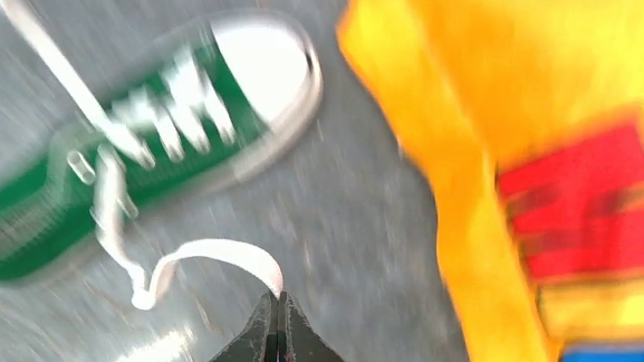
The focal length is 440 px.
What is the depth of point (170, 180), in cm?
26.6
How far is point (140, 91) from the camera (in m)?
0.255
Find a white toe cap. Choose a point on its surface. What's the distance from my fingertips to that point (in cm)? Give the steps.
Where the fingertips would meet: at (279, 305), depth ≈ 14.9 cm
White toe cap: at (262, 50), depth ≈ 27.5 cm
Ahead = object depth − fingertip depth = 27.5 − 14.9 = 12.6 cm
Right of the fingertips ≈ -1.2 cm
Down from the fingertips ≈ -14.3 cm
Total distance = √(ahead² + right² + down²) = √(12.6² + (-1.2)² + (-14.3)²) = 19.1 cm
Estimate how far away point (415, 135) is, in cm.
29.0
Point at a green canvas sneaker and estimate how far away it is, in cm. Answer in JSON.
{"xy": [211, 112], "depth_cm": 26.1}
